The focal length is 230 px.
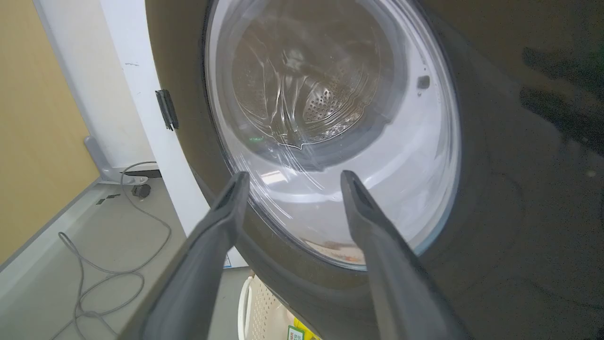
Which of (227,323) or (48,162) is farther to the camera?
(48,162)

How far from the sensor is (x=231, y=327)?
52.2 cm

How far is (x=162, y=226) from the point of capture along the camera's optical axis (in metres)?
0.802

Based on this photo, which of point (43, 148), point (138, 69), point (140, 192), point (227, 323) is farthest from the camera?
point (140, 192)

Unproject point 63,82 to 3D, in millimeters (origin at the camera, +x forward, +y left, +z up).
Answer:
(781, 834, 289)

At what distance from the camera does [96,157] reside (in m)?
0.919

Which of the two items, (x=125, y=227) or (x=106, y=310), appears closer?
(x=106, y=310)

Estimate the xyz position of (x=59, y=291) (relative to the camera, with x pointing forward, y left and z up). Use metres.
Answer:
(0.606, 0.668, -0.359)

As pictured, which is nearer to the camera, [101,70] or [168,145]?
[168,145]

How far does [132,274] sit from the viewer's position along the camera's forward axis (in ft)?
2.133

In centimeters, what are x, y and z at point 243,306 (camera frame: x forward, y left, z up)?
(38.7, 9.3, -24.2)

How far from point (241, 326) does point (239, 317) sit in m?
0.013

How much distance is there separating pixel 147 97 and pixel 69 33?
706 millimetres

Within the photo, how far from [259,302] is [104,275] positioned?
20.33 inches

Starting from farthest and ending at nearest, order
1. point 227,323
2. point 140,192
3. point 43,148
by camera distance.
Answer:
point 140,192 → point 43,148 → point 227,323

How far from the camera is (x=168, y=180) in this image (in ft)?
1.507

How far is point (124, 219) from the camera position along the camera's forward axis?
84.5 cm

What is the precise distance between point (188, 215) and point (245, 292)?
21.2cm

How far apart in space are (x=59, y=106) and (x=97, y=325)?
729 millimetres

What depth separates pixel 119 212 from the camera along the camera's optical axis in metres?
0.885

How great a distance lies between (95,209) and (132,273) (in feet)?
1.449

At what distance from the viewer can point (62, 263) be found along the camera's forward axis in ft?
2.258

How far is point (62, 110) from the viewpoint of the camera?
0.782 m
